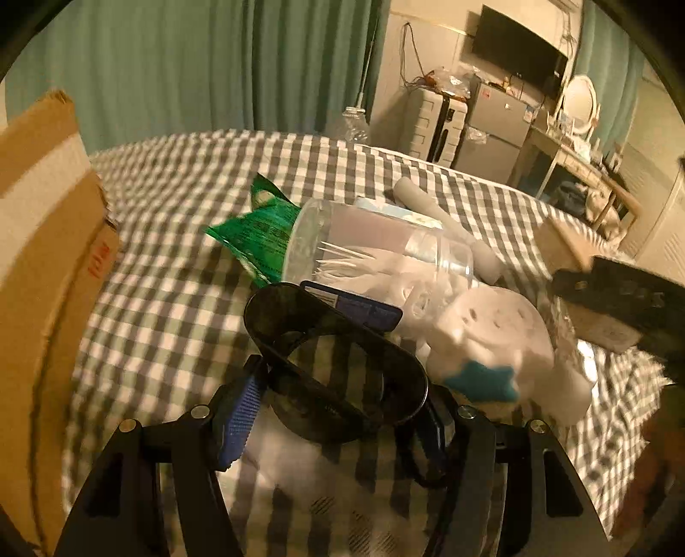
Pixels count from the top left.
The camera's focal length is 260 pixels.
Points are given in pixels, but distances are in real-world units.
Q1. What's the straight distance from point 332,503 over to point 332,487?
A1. Best guess: 0.8 centimetres.

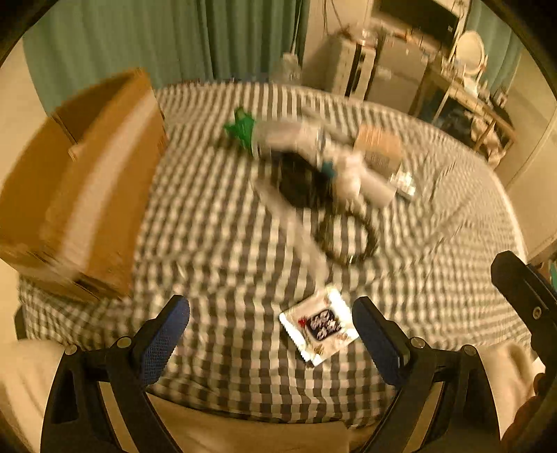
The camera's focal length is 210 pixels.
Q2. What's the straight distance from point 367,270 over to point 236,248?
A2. Best guess: 14.8 centimetres.

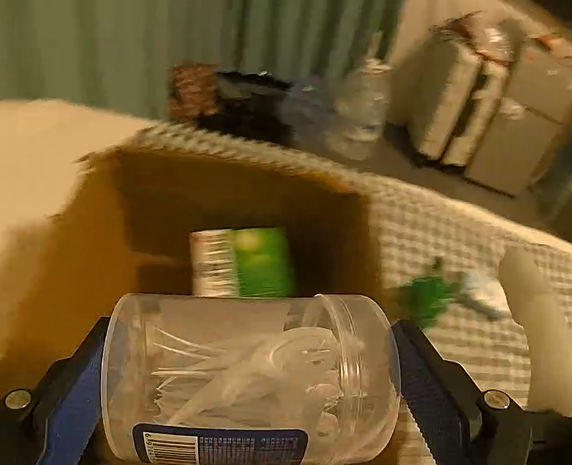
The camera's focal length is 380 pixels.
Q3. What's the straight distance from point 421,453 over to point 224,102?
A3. Best guess: 160.7 centimetres.

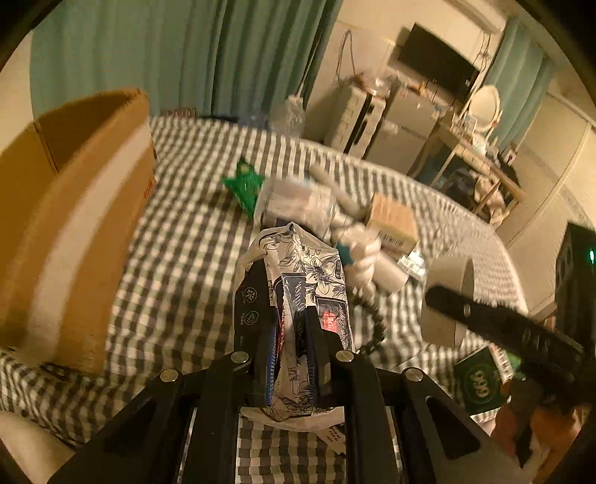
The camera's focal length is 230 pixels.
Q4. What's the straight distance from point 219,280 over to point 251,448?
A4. Best guess: 17.2 centimetres.

